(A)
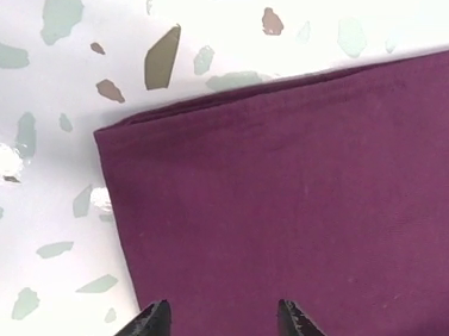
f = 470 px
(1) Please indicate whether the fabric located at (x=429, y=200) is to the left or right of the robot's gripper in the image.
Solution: Right.
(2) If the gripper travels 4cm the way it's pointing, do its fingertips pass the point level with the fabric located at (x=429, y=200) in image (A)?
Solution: No.
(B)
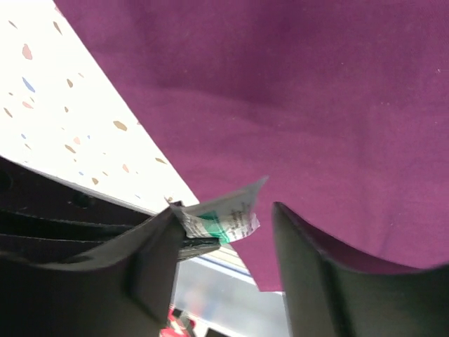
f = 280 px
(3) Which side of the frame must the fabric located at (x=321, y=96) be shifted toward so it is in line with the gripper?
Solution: Left.
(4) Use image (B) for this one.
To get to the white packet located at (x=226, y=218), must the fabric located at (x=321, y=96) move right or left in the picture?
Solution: Left.
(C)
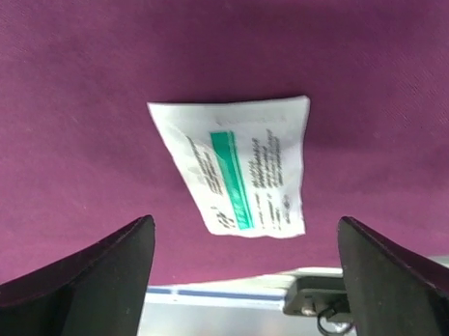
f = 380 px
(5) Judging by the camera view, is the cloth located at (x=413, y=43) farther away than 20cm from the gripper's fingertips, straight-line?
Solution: No.
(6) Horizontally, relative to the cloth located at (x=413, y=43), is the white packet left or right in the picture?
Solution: Left.
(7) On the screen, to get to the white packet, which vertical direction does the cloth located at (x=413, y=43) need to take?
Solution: Down.
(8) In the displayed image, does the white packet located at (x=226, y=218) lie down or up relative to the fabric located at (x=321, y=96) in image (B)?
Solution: Down.
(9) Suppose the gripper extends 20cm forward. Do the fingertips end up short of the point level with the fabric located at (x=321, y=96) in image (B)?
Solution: No.
